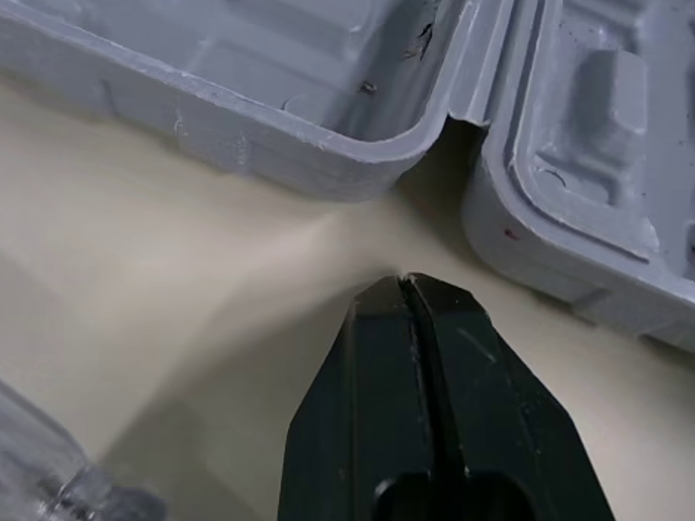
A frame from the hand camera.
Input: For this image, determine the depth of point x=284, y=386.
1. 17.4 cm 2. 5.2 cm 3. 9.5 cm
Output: 3
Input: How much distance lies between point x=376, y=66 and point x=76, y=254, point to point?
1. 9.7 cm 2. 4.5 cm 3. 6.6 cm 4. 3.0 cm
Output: 3
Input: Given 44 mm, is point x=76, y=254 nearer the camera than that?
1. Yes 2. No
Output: 2
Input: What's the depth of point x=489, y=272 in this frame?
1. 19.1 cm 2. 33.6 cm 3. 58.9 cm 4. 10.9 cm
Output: 4
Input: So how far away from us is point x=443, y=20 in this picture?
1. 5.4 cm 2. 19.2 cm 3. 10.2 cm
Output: 3
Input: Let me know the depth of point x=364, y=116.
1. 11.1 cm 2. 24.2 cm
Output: 1
